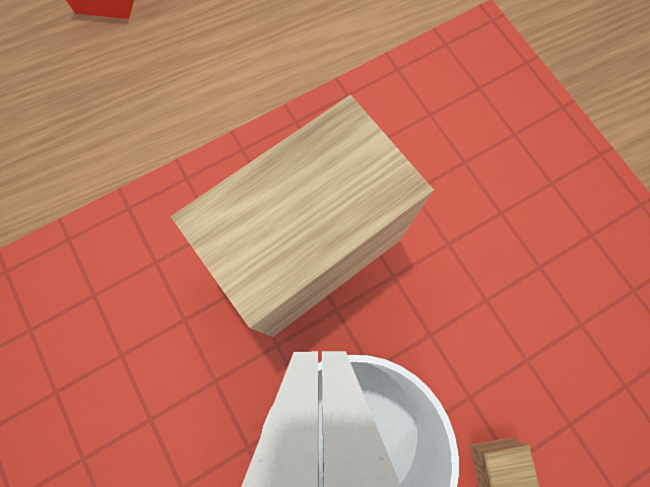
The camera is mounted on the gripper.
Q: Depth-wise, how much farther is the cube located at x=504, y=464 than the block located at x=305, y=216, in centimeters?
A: 3.6 centimeters
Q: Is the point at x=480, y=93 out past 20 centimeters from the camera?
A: yep
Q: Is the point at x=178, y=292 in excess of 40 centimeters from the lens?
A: nope
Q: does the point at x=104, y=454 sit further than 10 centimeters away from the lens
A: yep
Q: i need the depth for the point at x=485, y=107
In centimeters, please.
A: 32.5 centimeters
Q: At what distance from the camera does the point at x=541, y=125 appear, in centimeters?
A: 32.1 centimeters
